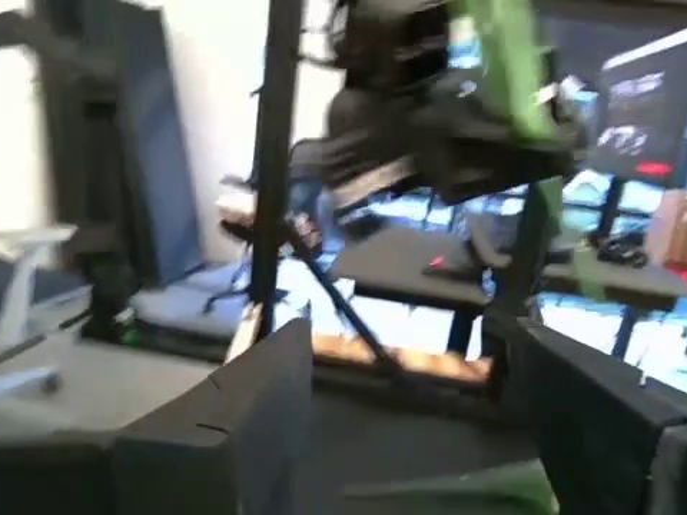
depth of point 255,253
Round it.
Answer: 65 cm
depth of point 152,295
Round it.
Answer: 326 cm
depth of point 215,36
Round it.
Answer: 319 cm
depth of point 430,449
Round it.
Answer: 57 cm
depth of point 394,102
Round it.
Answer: 26 cm
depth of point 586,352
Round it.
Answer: 8 cm
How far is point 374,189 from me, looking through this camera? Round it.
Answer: 26 cm
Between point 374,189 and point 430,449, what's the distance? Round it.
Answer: 43 cm
